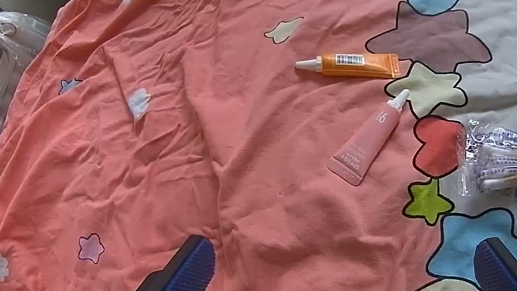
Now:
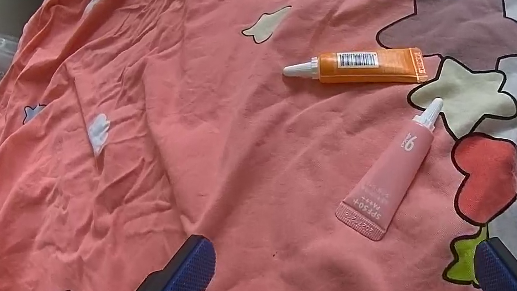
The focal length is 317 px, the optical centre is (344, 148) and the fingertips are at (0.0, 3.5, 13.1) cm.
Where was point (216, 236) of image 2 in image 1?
[238, 176]
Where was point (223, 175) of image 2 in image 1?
[247, 134]
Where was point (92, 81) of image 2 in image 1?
[130, 63]
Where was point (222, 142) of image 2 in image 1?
[246, 112]
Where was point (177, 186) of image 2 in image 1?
[210, 141]
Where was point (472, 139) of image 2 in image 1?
[429, 119]
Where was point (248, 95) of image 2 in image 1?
[269, 80]
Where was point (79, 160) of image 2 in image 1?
[117, 125]
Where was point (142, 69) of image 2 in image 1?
[181, 56]
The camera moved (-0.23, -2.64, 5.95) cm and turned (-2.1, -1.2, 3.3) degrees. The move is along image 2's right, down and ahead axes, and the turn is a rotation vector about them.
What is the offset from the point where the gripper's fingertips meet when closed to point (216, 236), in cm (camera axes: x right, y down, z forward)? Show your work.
Match in image 1: (238, 176)
Lens distortion: too large to triangulate
Estimated depth: about 13.7 cm
Right of the camera: about -6.0 cm
Down from the camera: about 4.1 cm
Offset = (right, down, depth) - fingertips = (-6.0, 4.1, 13.7) - (0.0, 3.5, 13.1) = (-6.0, 0.6, 0.6) cm
Between the fingers? no
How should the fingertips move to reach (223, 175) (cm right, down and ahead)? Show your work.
Match in image 1: (247, 134)
Lens distortion: small
Without the rotation = (247, 134) rotated by (2.1, 1.2, -3.3) degrees = (253, 128)
Disparity in y = 128 - 175 = -47 px
Pixels from centre = 128 - 148 = -20 px
Depth = (focal length * move down - pixels from centre * move ahead) / disparity = (317 * (-2.64) - (-20) * 5.95) / (-47) = (-836.88 - (-119)) / (-47) = -717.88 / (-47) = 15.3 cm
Right of the camera: about -6.2 cm
Down from the camera: about 1.4 cm
Offset = (right, down, depth) - fingertips = (-6.2, 1.4, 15.3) - (0.0, 3.5, 13.1) = (-6.2, -2.1, 2.2) cm
Between the fingers? no
